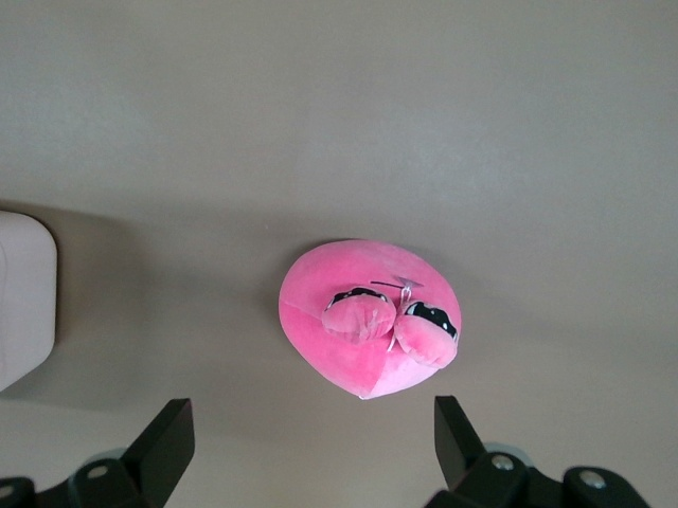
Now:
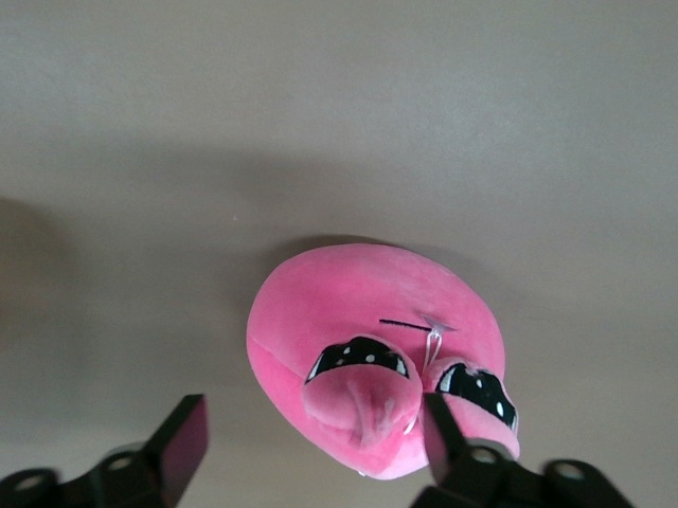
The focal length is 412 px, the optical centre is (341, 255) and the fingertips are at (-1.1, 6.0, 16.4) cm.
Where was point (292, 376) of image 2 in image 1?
[314, 320]
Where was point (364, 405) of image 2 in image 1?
[360, 314]
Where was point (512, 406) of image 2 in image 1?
[454, 328]
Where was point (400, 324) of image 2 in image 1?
[384, 284]
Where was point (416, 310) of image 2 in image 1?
[395, 276]
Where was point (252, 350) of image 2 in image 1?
[284, 311]
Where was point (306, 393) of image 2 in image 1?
[326, 315]
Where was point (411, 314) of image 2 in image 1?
[391, 278]
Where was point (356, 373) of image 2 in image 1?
[355, 299]
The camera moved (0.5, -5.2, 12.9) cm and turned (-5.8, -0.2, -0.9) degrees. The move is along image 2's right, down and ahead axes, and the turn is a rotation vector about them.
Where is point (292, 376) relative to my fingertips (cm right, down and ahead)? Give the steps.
In image 1: (314, 320)
Lens distortion: small
With the camera's turn undone = (314, 320) rotated by (5.8, 0.2, 0.9) degrees = (315, 277)
Disparity in y = 277 - 376 = -99 px
Pixels from centre = 277 - 255 = 22 px
Depth = (focal length · move down - pixels from centre · move ahead) / disparity = (412 · (-5.2) - 22 · 12.9) / (-99) = (-2142.4 - 283.8) / (-99) = -2426.2 / (-99) = 24.5 cm
Right of the camera = (x - centre x) · depth / focal length = (292 - 341) · 24.5 / 412 = -2.9 cm
Down from the camera = (y - centre y) · depth / focal length = (376 - 255) · 24.5 / 412 = 7.2 cm
From the fingertips = (right, down, depth) - fingertips = (-2.9, 7.2, 24.5) - (-1.1, 6.0, 16.4) = (-1.8, 1.2, 8.1) cm
Would closing now pinch that exact spot? no
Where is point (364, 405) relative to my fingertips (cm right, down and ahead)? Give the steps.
In image 1: (360, 314)
Lens distortion: small
With the camera's turn undone = (360, 314) rotated by (5.8, 0.2, 0.9) degrees = (361, 272)
Disparity in y = 272 - 405 = -133 px
Pixels from centre = 272 - 255 = 17 px
Depth = (focal length · move down - pixels from centre · move ahead) / disparity = (412 · (-5.2) - 17 · 12.9) / (-133) = (-2142.4 - 219.3) / (-133) = -2361.7 / (-133) = 17.8 cm
Right of the camera = (x - centre x) · depth / focal length = (364 - 341) · 17.8 / 412 = 1.0 cm
Down from the camera = (y - centre y) · depth / focal length = (405 - 255) · 17.8 / 412 = 6.5 cm
From the fingertips = (right, down, depth) - fingertips = (1.0, 6.5, 17.8) - (-1.1, 6.0, 16.4) = (2.1, 0.5, 1.4) cm
Would closing now pinch that exact spot? maybe
